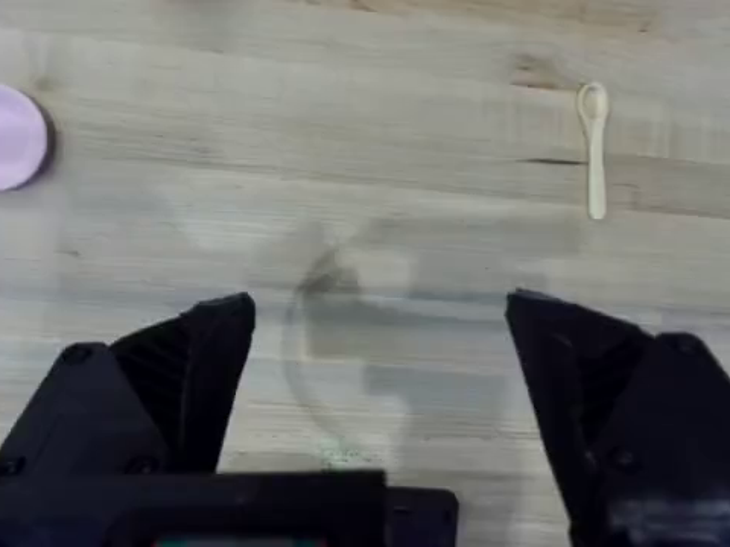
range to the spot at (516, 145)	17.6 in
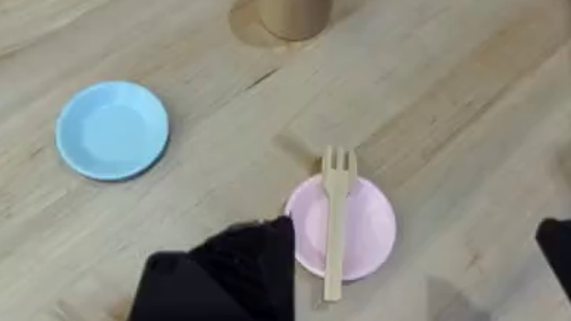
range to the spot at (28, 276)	14.0 in
